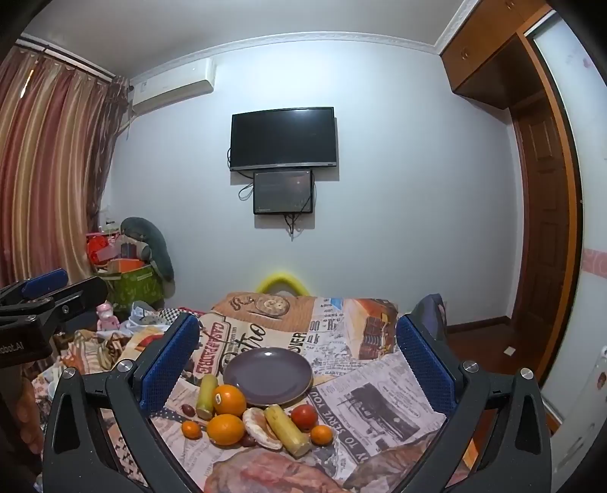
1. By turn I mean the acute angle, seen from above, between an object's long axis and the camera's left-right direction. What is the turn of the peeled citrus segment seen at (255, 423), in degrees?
62 deg
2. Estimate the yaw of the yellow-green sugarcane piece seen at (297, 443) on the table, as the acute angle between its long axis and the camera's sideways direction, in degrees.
52 deg
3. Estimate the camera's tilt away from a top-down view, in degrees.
80 deg
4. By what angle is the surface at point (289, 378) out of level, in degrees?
10 deg
